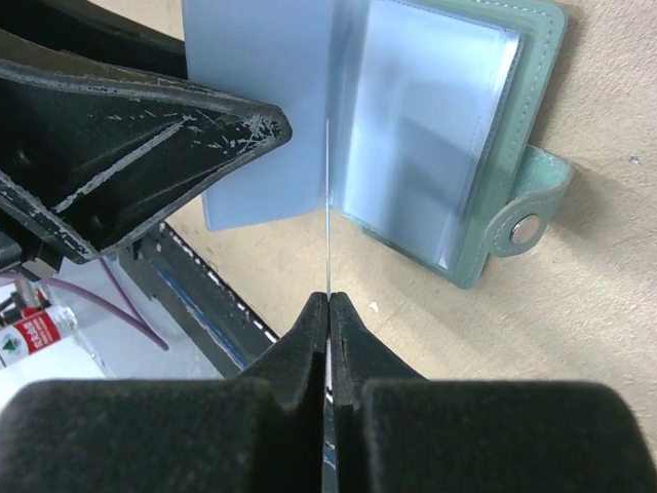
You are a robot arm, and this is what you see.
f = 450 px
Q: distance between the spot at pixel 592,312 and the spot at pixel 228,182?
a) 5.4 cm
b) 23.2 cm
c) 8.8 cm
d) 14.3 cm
d
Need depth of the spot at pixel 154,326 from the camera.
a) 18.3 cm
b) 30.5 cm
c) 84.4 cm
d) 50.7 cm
d
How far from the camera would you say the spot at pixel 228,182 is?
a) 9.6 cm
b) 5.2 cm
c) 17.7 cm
c
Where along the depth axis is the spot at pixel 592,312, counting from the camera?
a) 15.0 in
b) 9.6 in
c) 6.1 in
c
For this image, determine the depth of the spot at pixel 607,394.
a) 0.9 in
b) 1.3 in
b
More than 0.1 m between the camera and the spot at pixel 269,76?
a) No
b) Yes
b
